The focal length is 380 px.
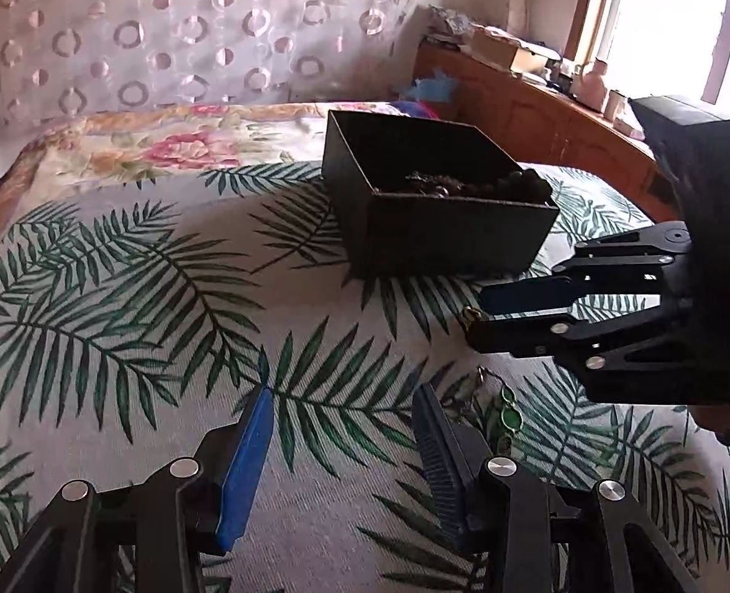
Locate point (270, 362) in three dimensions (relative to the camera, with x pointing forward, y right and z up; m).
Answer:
(0.170, -0.043, -0.030)

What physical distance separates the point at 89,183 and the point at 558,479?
995 mm

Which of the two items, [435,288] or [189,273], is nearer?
[189,273]

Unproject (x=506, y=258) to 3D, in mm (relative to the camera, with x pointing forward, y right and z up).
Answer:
(235, 92, 25)

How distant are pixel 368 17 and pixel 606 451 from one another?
7.137 ft

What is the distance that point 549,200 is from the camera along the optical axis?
221 millimetres

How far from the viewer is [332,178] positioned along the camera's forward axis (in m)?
0.256

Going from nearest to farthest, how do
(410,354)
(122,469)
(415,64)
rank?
(122,469) → (410,354) → (415,64)

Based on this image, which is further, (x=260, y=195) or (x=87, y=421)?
(x=260, y=195)

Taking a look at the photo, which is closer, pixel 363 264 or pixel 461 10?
pixel 363 264

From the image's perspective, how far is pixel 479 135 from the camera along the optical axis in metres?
0.286

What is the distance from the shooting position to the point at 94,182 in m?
0.713

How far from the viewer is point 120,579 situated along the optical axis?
0.284 ft

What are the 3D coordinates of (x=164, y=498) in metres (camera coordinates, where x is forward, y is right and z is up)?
(0.062, -0.040, -0.041)

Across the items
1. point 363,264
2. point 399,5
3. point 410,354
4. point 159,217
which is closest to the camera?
point 410,354

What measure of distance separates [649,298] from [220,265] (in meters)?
0.339

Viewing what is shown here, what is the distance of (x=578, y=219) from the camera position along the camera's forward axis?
1.112 ft

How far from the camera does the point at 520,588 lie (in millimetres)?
43

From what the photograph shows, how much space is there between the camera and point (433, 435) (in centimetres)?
9.5

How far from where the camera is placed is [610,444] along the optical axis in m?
0.163

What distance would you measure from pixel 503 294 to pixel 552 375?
0.176 ft

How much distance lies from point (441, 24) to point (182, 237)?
221.2 centimetres

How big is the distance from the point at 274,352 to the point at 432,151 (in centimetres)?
21.5
